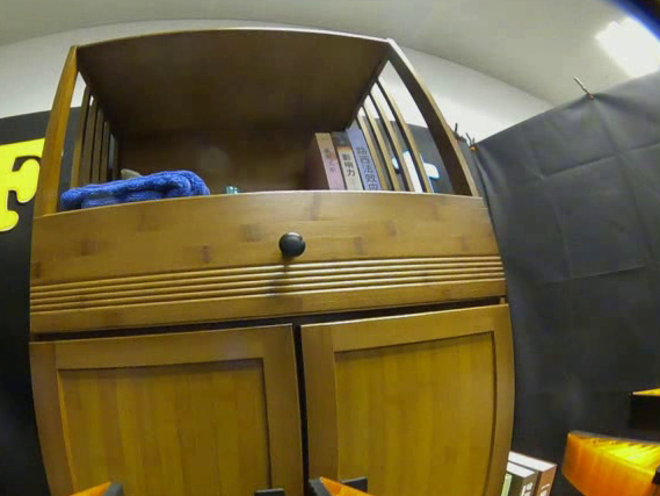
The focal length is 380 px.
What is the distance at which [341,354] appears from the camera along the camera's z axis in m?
0.369

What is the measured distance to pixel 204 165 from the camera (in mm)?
840

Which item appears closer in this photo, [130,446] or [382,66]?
[130,446]

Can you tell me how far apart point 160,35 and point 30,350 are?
0.620m

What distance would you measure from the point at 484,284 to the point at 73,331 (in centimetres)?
47.7

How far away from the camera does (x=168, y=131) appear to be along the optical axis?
0.824 meters

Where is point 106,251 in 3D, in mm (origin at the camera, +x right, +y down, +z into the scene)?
(-230, -3, 337)

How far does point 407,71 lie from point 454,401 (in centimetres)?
61.1

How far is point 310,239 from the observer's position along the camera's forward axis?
0.402 m

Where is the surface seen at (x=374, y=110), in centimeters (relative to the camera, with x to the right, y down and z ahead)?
(12.3, -35.8, 81.2)

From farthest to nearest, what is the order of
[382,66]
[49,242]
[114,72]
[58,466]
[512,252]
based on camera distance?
[512,252] > [382,66] > [114,72] > [49,242] > [58,466]

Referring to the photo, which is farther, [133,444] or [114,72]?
[114,72]

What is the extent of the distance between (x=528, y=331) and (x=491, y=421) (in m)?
0.853

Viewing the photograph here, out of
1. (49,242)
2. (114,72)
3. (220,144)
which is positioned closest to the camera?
(49,242)

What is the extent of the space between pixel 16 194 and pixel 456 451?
1097 millimetres

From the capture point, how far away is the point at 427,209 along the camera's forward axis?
457 mm

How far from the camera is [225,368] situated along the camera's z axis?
33.4 centimetres

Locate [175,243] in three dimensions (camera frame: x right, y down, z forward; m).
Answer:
(-0.158, -0.008, 0.361)

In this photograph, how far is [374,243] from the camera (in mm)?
420

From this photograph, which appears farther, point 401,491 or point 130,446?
point 401,491

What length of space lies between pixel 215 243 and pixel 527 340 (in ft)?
3.695

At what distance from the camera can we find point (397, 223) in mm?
438

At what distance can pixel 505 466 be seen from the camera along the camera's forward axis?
1.264ft
